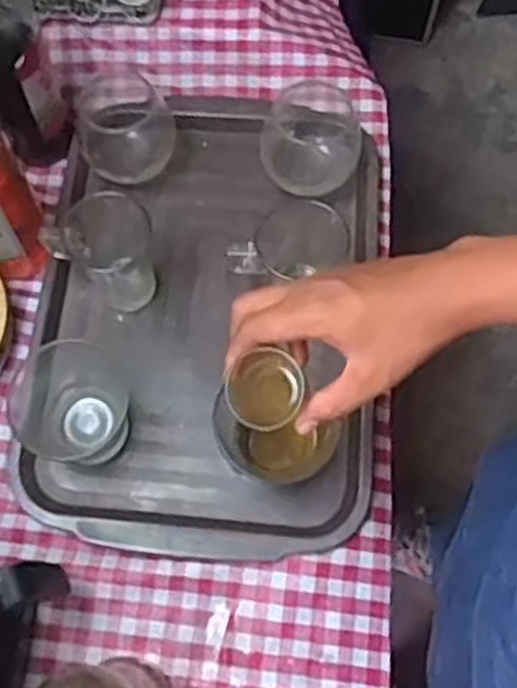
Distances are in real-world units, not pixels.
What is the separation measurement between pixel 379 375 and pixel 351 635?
0.950 feet

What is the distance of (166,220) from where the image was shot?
2.533 ft

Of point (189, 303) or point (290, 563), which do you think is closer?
point (290, 563)

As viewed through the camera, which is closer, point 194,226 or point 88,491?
point 88,491

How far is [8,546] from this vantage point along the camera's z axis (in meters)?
0.682

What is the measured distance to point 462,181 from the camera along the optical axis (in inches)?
61.08

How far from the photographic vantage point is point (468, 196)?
154.1cm

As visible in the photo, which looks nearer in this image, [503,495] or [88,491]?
[503,495]

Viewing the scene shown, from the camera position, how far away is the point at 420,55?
5.297 feet

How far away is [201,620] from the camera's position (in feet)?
2.197

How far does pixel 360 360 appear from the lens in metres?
0.469

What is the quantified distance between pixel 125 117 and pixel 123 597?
44.3 centimetres

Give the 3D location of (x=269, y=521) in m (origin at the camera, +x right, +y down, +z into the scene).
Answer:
(0.008, 0.145, 0.695)

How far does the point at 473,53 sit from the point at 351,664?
131.5 centimetres

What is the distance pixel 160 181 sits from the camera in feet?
2.578

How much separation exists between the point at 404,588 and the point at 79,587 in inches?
29.25

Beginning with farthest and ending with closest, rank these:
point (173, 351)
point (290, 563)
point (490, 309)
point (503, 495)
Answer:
1. point (173, 351)
2. point (290, 563)
3. point (503, 495)
4. point (490, 309)

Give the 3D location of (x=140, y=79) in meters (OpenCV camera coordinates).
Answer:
(-0.117, -0.264, 0.787)

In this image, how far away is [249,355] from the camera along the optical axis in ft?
1.608

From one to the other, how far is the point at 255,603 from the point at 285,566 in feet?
0.123

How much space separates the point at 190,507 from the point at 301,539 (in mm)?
95

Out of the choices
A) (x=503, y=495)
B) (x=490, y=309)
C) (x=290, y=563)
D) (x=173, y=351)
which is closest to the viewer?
(x=490, y=309)

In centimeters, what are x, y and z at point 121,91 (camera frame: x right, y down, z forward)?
(-13.8, -25.3, 79.1)
